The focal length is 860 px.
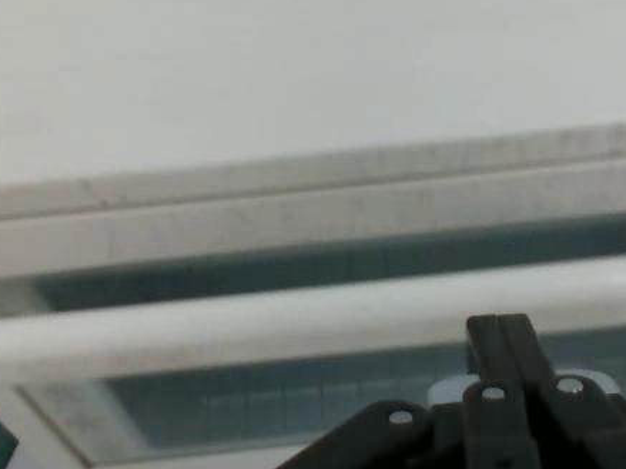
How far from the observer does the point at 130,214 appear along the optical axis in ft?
0.909

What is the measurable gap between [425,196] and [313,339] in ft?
0.189

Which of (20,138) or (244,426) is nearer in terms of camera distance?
(20,138)

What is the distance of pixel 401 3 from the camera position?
0.298 meters

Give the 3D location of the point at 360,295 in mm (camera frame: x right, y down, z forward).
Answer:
(14, 18, 252)

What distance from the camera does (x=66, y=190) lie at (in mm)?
273

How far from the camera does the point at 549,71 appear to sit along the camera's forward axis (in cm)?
26.7

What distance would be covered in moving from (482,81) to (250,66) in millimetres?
76

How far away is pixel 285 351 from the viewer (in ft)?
0.838

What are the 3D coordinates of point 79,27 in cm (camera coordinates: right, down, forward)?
(-8.1, -7.2, 31.3)

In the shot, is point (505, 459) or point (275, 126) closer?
point (505, 459)

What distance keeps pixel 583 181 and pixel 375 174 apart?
6.5cm

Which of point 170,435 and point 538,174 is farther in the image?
point 170,435

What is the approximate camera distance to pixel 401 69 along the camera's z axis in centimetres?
27.7

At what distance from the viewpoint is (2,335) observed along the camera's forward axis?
0.256m

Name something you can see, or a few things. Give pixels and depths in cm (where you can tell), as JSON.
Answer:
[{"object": "glass door", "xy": [267, 394]}, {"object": "white handle bar", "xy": [338, 310], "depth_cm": 25.0}]

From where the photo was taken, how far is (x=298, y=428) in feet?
1.444

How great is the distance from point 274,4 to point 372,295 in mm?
117
